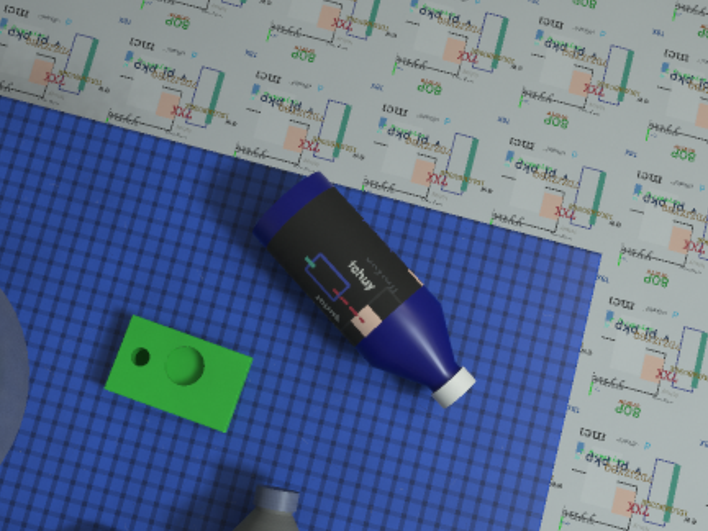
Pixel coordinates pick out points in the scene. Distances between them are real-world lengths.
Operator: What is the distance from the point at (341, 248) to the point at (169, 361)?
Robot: around 15.1cm
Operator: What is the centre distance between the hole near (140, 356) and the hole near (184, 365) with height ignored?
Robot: around 3.2cm
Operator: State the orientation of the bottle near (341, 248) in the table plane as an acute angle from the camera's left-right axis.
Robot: around 48 deg
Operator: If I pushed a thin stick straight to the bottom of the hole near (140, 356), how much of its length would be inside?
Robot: around 1.7cm
